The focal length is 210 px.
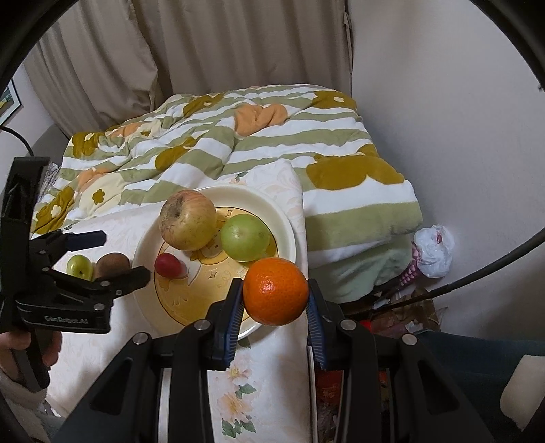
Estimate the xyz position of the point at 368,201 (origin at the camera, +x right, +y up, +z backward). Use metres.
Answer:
(0.191, 0.064, -0.387)

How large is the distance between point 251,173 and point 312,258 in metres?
0.222

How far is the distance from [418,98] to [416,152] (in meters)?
0.199

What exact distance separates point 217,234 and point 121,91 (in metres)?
1.382

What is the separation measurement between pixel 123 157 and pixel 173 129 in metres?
0.280

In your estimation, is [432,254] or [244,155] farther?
[244,155]

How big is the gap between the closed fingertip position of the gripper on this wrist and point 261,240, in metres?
0.087

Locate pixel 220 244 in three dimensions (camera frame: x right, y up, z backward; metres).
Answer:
(-0.065, -0.015, -0.253)

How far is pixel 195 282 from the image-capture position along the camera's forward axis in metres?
0.231

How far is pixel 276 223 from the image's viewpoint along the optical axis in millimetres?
237

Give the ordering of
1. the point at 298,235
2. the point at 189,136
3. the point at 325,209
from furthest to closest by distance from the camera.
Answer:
the point at 189,136
the point at 325,209
the point at 298,235

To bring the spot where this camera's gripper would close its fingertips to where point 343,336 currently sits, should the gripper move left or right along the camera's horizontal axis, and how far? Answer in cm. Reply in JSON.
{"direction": "right", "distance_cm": 2.6}

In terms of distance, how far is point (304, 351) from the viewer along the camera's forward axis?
0.173m

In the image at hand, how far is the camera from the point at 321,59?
912 mm

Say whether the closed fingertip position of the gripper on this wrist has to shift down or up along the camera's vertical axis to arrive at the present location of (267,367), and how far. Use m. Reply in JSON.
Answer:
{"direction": "down", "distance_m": 0.097}

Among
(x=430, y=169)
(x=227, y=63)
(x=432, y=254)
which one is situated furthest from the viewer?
(x=227, y=63)

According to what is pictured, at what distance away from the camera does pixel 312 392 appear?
0.151m

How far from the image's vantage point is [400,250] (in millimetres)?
474

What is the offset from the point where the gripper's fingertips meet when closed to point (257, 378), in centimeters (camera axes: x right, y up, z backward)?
(-1.7, -10.9, -4.4)

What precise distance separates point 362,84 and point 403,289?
98.9cm

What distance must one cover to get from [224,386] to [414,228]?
0.447 metres

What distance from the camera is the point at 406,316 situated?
23.63 inches

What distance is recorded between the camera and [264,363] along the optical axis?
18.0 cm

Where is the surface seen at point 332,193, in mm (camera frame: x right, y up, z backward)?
(124, 82, -420)

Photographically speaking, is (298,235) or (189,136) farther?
(189,136)

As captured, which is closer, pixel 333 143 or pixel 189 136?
pixel 333 143

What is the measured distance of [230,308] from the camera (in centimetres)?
8.5
